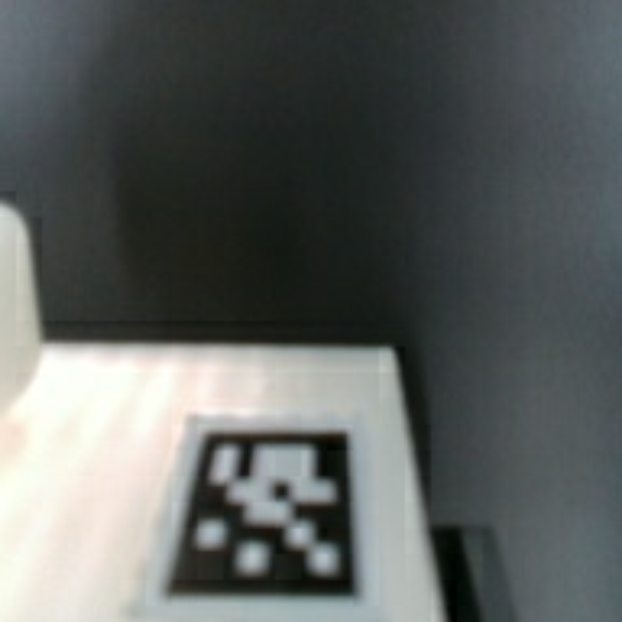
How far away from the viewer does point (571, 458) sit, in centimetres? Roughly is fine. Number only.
9
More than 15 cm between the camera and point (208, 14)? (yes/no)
No.
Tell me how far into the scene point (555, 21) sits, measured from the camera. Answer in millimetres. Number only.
75
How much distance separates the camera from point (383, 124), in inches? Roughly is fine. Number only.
3
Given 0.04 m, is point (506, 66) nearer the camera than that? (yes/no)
No.
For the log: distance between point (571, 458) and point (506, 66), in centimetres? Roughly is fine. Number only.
4
